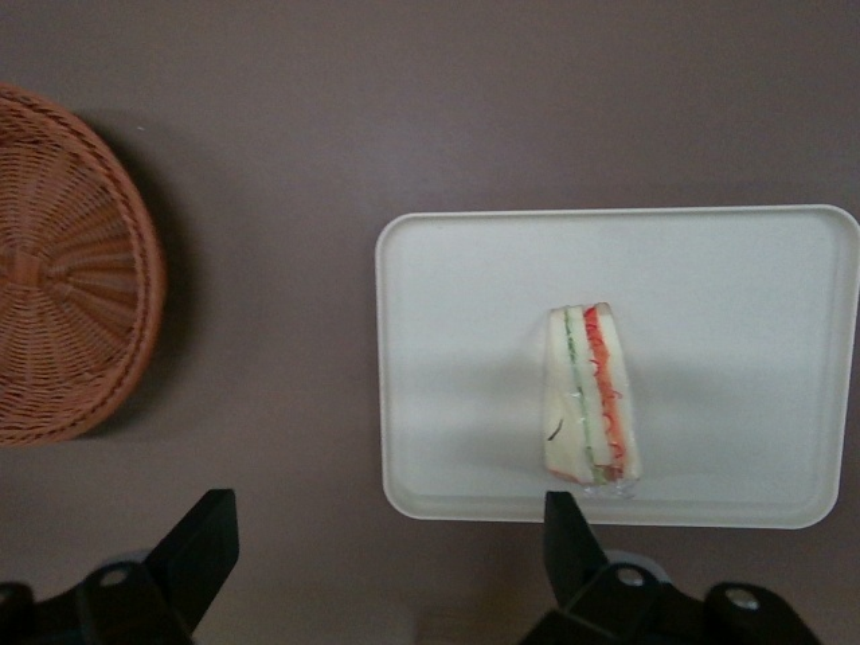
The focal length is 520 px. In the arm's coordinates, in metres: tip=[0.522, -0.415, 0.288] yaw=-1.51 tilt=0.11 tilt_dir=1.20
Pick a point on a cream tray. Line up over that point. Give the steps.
Cream tray: pixel (457, 336)
Going straight down, the gripper lands at: (452, 350)
Offset right in the image ~ 0.005 m
Offset up in the image ~ 0.012 m
Image right, in the arm's axes = (cos(yaw), sin(yaw)) = (cos(-1.51), sin(-1.51)) = (0.061, -0.998)
Image up, in the arm's axes = (-sin(yaw), cos(yaw)) = (0.998, 0.061)
Move = offset right * image right + offset up * image up = 0.005 * (0.061, -0.998) + 0.012 * (0.998, 0.061) = (0.012, -0.004) m
Target = tip + move = (0.522, -0.415) + (0.012, -0.004) = (0.534, -0.419) m
Distance to move = sqrt(0.012**2 + (-0.004)**2) = 0.013 m
Lined up before moving (within 0.02 m)? 0.013 < 0.02, so yes
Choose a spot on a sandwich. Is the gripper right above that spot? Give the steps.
Sandwich: pixel (591, 397)
Going straight down, the gripper lands at: (452, 350)
Offset right in the image ~ 0.114 m
Offset up in the image ~ -0.035 m
Image right, in the arm's axes = (cos(yaw), sin(yaw)) = (cos(-1.51), sin(-1.51)) = (0.061, -0.998)
Image up, in the arm's axes = (-sin(yaw), cos(yaw)) = (0.998, 0.061)
Move = offset right * image right + offset up * image up = 0.114 * (0.061, -0.998) + (-0.035) * (0.998, 0.061) = (-0.028, -0.116) m
Target = tip + move = (0.522, -0.415) + (-0.028, -0.116) = (0.494, -0.531) m
Distance to move = sqrt((-0.028)**2 + (-0.116)**2) = 0.119 m
Lined up (within 0.02 m)? 0.119 >= 0.02, so no
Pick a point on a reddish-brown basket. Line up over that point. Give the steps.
Reddish-brown basket: pixel (67, 323)
Going straight down, the gripper lands at: (452, 350)
Offset right in the image ~ -0.344 m
Offset up in the image ~ 0.027 m
Image right, in the arm's axes = (cos(yaw), sin(yaw)) = (cos(-1.51), sin(-1.51)) = (0.061, -0.998)
Image up, in the arm's axes = (-sin(yaw), cos(yaw)) = (0.998, 0.061)
Move = offset right * image right + offset up * image up = -0.344 * (0.061, -0.998) + 0.027 * (0.998, 0.061) = (0.006, 0.345) m
Target = tip + move = (0.522, -0.415) + (0.006, 0.345) = (0.528, -0.070) m
Distance to move = sqrt(0.006**2 + 0.345**2) = 0.345 m
Lined up before moving (within 0.02 m)? 0.345 >= 0.02, so no
